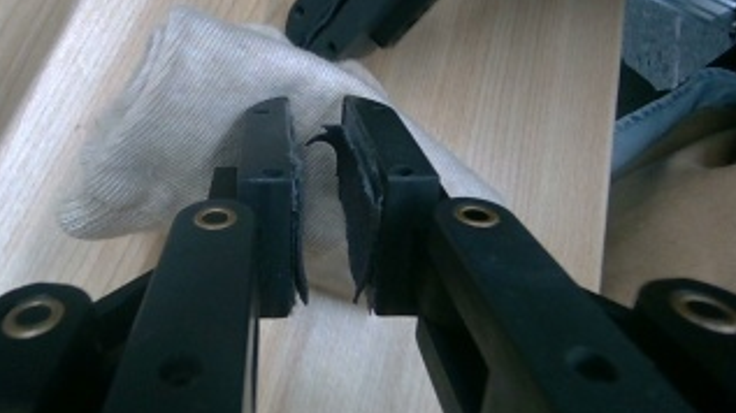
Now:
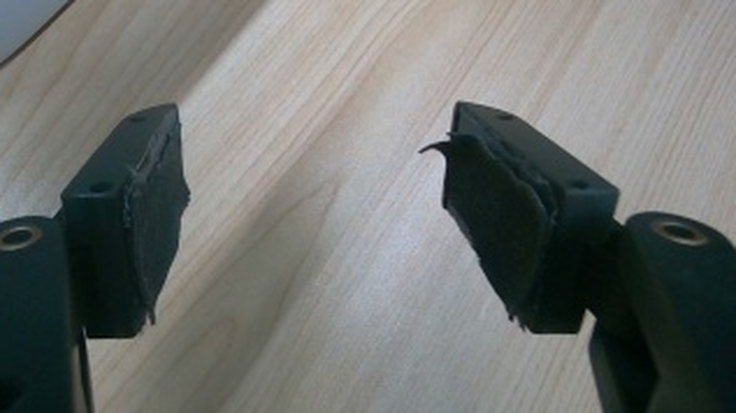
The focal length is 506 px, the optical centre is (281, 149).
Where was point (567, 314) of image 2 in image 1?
on the gripper
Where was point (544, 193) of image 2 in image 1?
on the gripper
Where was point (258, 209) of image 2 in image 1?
out of view
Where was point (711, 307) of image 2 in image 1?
on the gripper
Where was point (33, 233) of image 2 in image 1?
on the gripper
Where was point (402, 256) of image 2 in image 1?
out of view
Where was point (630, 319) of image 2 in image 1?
on the gripper
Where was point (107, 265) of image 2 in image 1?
on the gripper
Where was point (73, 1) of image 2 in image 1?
out of view
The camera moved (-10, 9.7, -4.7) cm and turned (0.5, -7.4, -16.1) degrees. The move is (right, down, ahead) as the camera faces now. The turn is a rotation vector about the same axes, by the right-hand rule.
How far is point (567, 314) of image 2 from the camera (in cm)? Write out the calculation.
Match in image 1: it moves with the camera, so can't triangulate
Depth by eye ≈ 7.6 cm
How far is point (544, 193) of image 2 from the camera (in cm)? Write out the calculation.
Match in image 1: it moves with the camera, so can't triangulate
Depth by eye ≈ 7.2 cm
